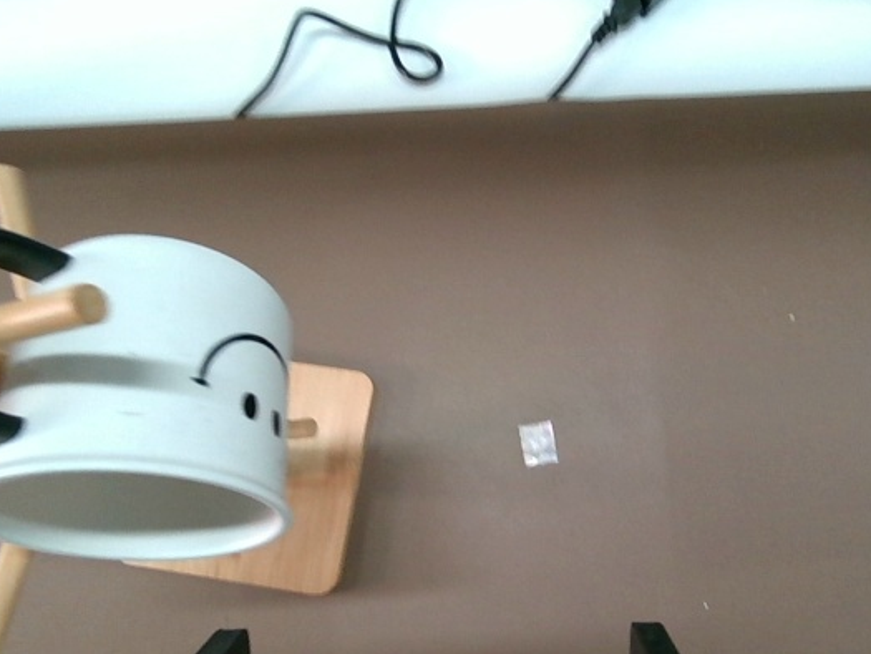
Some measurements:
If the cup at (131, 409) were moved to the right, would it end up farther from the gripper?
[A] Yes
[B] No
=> [B]
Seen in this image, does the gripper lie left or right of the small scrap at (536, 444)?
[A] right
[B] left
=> [B]
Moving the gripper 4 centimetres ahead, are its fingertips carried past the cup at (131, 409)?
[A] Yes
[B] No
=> [A]
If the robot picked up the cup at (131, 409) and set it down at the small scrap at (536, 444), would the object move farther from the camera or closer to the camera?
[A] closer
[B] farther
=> [B]
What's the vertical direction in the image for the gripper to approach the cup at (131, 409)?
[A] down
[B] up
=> [B]
